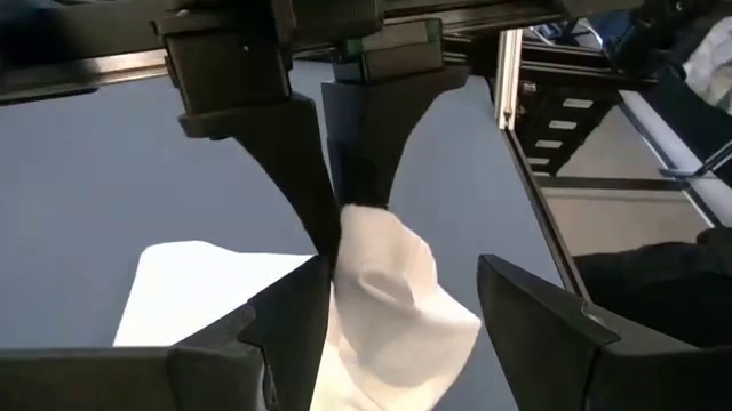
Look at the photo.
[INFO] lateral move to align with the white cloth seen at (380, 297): 0.7 centimetres left
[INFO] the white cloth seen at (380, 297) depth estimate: 11.8 centimetres
